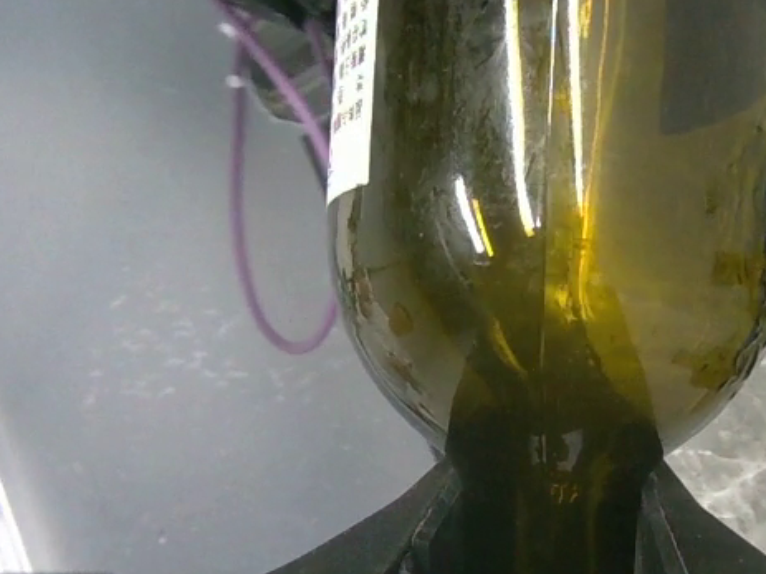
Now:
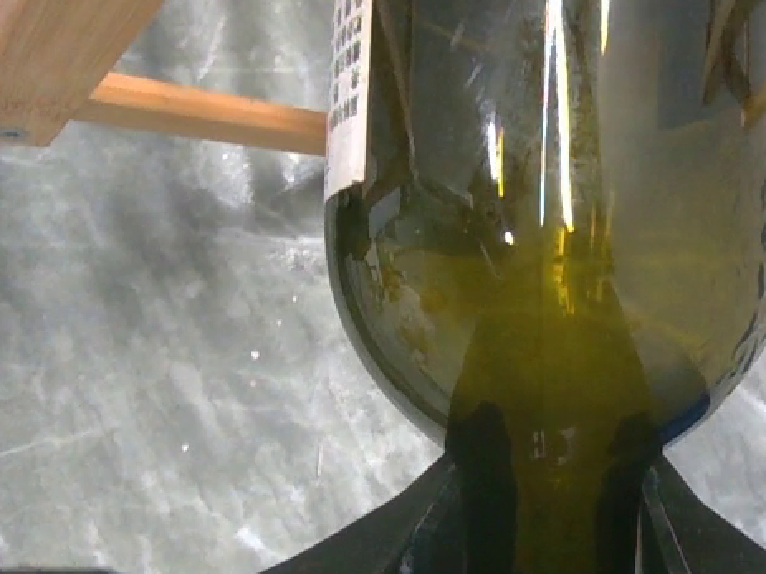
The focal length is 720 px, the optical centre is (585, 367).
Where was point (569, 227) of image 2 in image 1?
moved
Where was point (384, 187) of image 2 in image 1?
moved
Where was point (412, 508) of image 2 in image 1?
on the gripper
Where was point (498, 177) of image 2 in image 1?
moved
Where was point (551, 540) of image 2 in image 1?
moved
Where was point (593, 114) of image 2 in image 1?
moved
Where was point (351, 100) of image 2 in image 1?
moved
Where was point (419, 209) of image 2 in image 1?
moved
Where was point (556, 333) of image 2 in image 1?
moved
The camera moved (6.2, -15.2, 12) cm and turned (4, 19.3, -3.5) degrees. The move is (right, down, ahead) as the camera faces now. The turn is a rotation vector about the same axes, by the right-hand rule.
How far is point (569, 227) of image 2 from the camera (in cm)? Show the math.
Match in image 1: it moved, so can't triangulate
Depth: about 9.2 cm
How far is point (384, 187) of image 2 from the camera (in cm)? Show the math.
Match in image 1: it moved, so can't triangulate
Depth: about 9.5 cm
